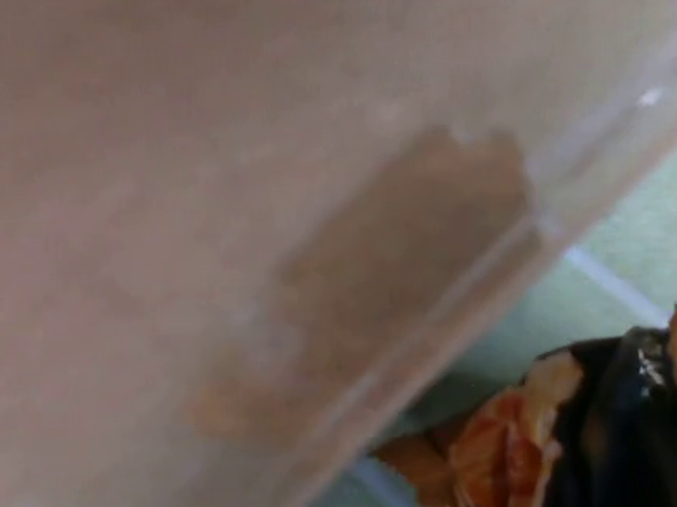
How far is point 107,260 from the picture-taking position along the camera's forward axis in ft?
0.639

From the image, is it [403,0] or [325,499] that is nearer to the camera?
[325,499]

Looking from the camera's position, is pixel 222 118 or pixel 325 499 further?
pixel 222 118

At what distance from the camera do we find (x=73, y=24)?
20.9cm

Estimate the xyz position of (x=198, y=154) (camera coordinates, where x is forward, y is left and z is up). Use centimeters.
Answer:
(19.8, 2.9, 2.1)

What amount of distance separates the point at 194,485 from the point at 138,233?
0.170 feet

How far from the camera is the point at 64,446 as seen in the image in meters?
0.186

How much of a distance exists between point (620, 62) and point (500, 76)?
0.024 meters

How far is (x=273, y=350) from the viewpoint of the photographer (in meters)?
0.186

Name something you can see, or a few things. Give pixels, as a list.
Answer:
- small orange snack packet [484,465]

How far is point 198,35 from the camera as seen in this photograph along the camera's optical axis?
8.08 inches

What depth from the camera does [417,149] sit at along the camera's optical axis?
0.631 ft

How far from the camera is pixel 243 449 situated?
0.181 m

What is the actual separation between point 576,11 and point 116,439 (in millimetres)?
126

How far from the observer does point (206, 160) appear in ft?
0.648

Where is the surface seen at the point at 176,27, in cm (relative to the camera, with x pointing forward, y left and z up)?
(20.6, 3.5, 4.9)

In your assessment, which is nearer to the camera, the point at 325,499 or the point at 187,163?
the point at 325,499
